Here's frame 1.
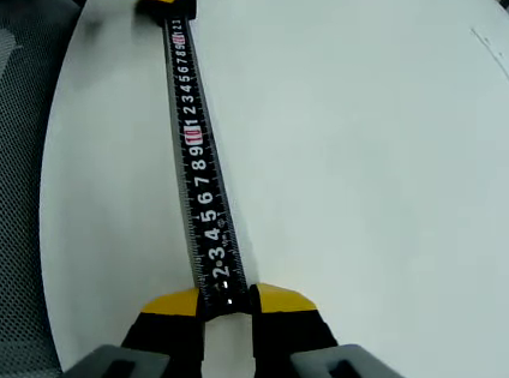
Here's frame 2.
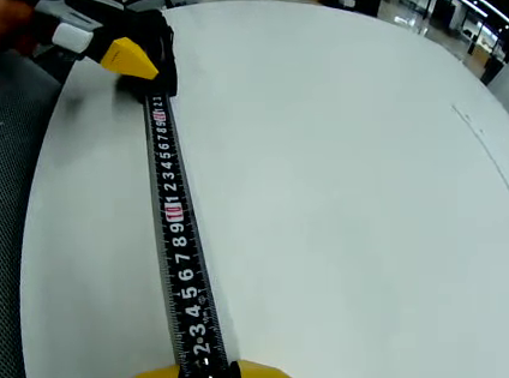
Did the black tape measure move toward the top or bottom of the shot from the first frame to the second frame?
bottom

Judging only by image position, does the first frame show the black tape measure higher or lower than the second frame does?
higher

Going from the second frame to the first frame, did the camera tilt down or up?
down

